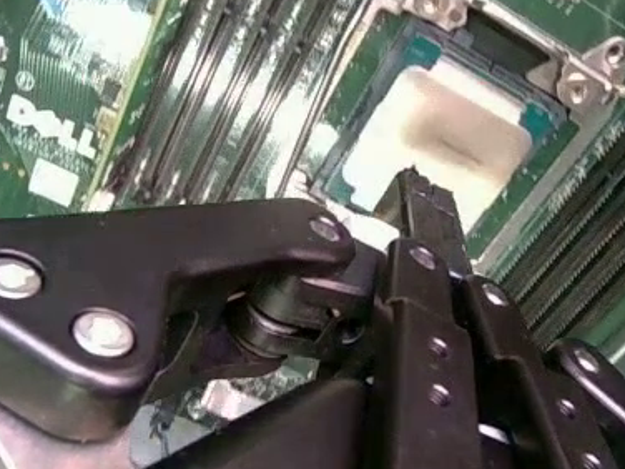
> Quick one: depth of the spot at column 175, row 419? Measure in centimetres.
Estimated at 26.1 centimetres.
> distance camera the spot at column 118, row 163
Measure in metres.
The spot at column 118, row 163 sits about 0.184 metres away.
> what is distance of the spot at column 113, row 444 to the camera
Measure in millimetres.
Roughly 73 millimetres from the viewpoint.
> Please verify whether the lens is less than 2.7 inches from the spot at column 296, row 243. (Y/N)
N
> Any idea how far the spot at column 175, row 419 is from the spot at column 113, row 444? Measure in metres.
My estimate is 0.197 metres.
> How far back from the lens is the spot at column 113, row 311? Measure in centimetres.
It's roughly 7.5 centimetres from the lens.
